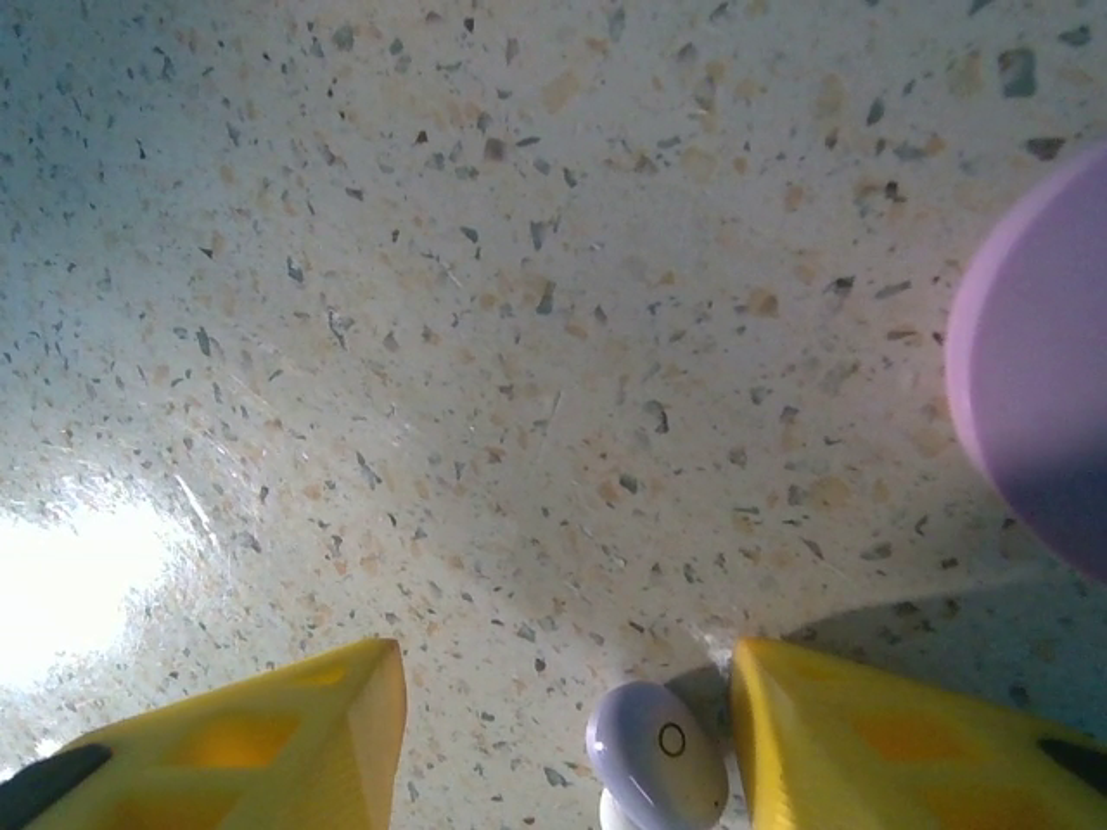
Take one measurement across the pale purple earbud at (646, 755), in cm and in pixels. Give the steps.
Real size ≈ 1.9 cm
Edges: (588, 755), (720, 755)
Apparent size = 720 - 588 = 132 px
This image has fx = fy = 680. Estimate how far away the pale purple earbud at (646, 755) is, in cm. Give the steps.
Distance = focal length × real size / apparent size = 680 × 1.9 / 132 = 9.8 cm
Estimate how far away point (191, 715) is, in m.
0.070
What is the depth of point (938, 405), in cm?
7.5
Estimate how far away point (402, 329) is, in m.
0.103
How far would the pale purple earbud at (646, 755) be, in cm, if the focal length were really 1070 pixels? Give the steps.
Distance = focal length × real size / apparent size = 1070 × 1.9 / 132 = 15.4 cm
